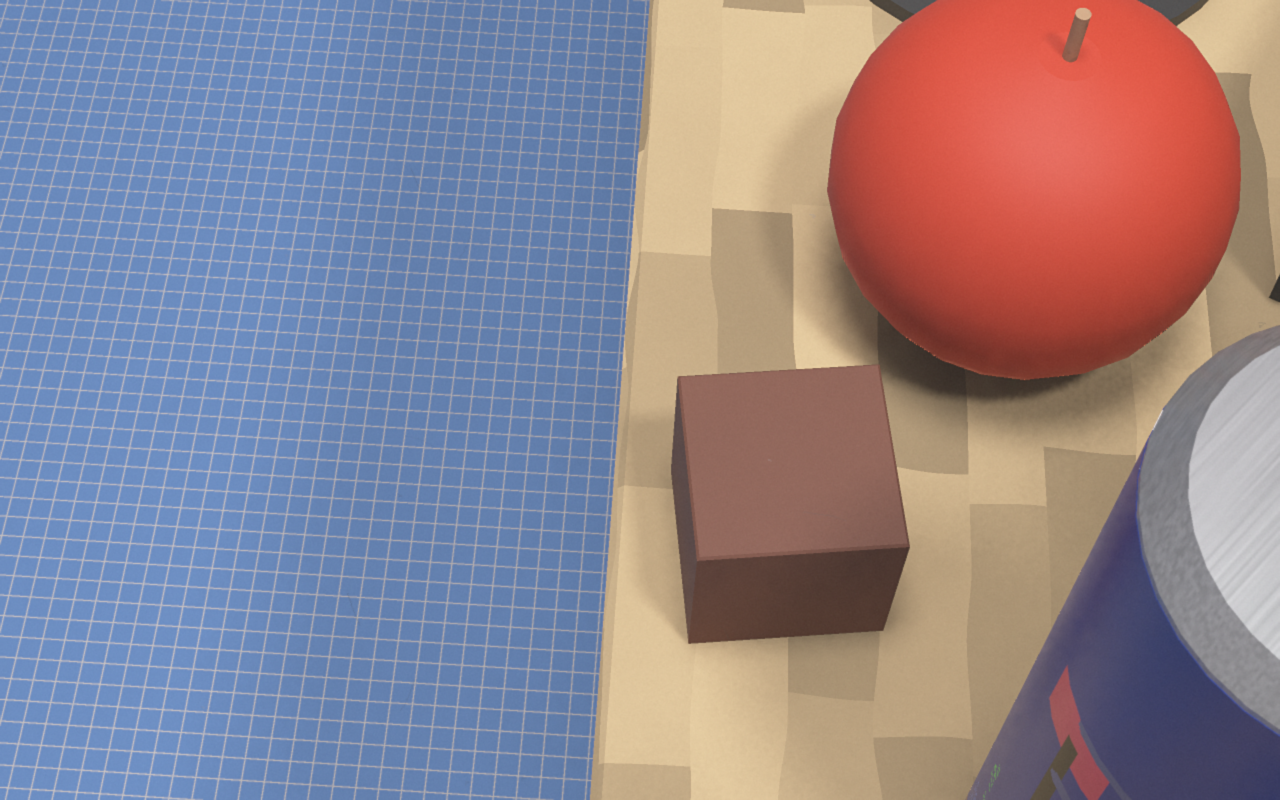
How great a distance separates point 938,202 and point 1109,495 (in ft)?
0.228

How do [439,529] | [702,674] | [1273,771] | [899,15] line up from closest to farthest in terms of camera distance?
[1273,771], [702,674], [899,15], [439,529]

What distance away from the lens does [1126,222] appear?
30.9 cm

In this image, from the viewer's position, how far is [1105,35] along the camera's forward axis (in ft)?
1.036

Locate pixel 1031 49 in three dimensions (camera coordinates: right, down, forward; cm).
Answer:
(6.3, -5.7, 31.3)

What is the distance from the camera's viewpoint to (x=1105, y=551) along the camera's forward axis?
213mm

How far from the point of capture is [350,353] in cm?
134.4

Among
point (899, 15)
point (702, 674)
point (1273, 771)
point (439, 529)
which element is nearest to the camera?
point (1273, 771)

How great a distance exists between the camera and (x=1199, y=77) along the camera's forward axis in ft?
1.047

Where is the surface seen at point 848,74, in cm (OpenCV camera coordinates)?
(4.2, -6.6, 39.4)

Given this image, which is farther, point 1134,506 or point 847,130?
point 847,130

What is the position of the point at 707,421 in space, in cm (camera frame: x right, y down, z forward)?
(1.1, 0.3, 31.4)

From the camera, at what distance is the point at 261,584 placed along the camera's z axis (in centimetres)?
125.5

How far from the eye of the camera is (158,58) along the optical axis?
147.4 centimetres

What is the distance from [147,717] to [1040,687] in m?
1.042

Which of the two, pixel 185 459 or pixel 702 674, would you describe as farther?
pixel 185 459

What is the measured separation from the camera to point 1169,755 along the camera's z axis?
0.676 feet

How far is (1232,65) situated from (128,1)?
1244 millimetres

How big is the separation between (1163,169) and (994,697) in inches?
3.62

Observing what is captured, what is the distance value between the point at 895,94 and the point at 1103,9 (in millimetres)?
37

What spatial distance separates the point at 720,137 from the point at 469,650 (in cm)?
88.4

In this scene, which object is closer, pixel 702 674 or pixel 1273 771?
pixel 1273 771

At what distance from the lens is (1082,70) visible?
311mm
